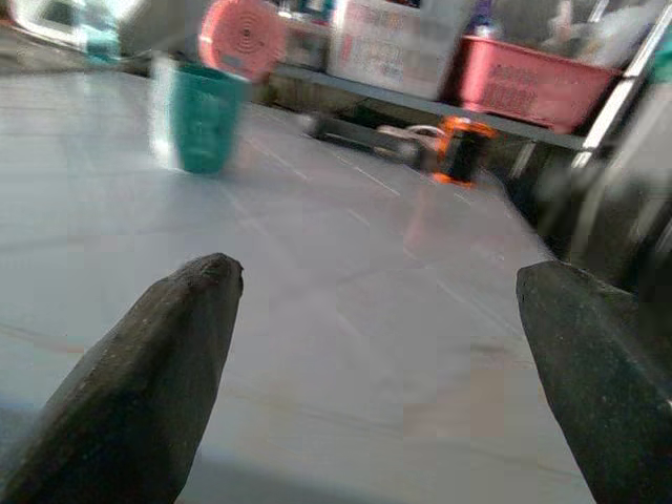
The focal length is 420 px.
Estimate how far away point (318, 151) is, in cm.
61.0
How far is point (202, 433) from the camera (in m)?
0.081
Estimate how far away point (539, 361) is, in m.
0.092
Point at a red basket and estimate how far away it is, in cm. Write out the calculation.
Pixel: (538, 81)
Edges: (456, 68), (594, 103)
Apparent span = sqrt((594 - 456)**2 + (103 - 68)**2) = 142 px
Actual span ~ 26.3 cm
Distance = focal length * actual span / apparent span = 420 * 26.3 / 142 = 77.8 cm
